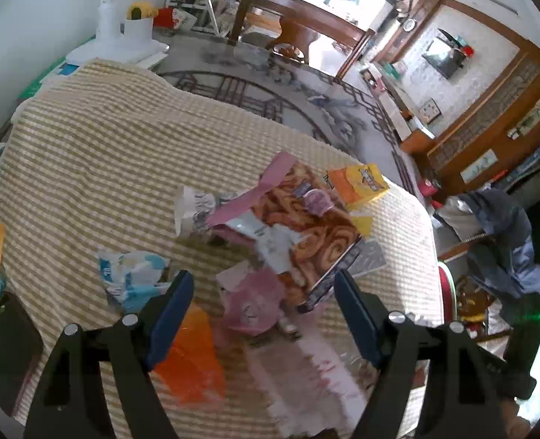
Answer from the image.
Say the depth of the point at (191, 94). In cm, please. 31.9
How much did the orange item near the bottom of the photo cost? The photo can't tell us its price.
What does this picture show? Dark gripper fingers reach over a table with a striped tan cloth, where snack-like packets and other colourful items lie in a loose pile, with wooden furniture in the background.
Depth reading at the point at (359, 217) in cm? 25.1
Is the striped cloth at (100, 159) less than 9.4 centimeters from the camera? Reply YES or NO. NO
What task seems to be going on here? A gripper seems to be picking up or sorting packets on a table.
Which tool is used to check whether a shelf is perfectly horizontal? A spirit level
